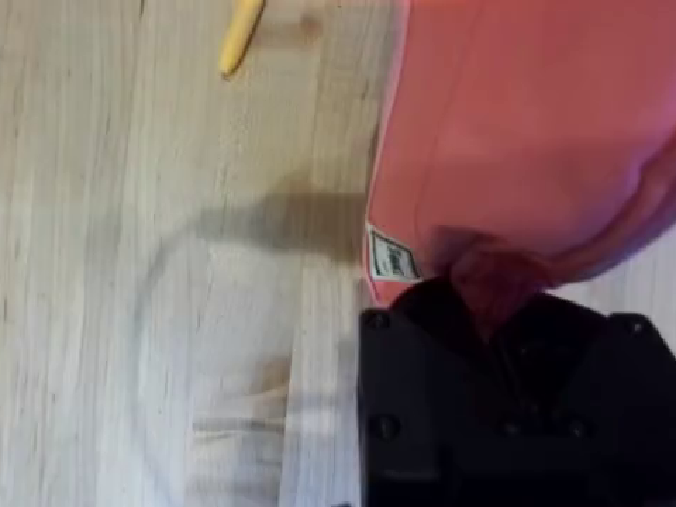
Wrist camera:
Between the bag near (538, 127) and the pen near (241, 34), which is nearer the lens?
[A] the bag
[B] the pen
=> [A] the bag
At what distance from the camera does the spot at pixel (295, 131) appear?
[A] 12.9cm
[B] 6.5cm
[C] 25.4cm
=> [C] 25.4cm
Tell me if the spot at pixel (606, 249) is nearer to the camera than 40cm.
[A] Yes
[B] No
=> [A] Yes
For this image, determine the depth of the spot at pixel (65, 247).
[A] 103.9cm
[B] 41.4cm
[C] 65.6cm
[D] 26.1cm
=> [D] 26.1cm
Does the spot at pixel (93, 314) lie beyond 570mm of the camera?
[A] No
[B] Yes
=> [A] No
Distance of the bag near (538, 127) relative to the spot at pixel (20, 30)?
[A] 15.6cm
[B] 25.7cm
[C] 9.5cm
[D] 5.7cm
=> [B] 25.7cm
